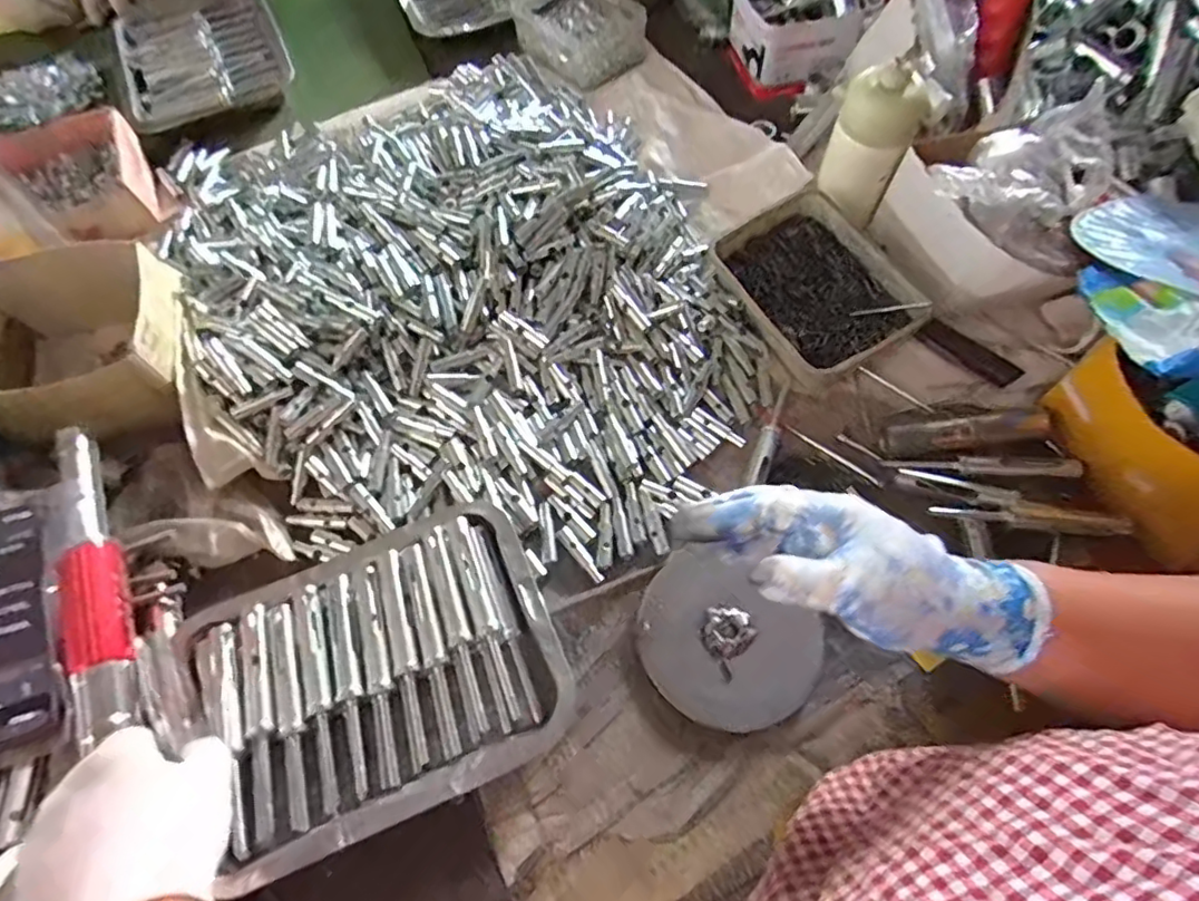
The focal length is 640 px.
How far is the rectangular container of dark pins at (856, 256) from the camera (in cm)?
58.6
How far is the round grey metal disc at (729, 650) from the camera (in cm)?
45.6
